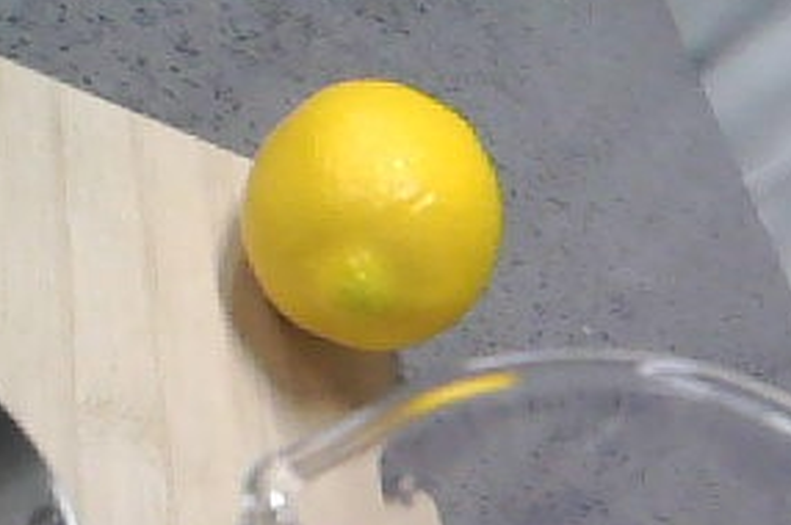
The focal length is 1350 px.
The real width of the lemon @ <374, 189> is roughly six centimetres.
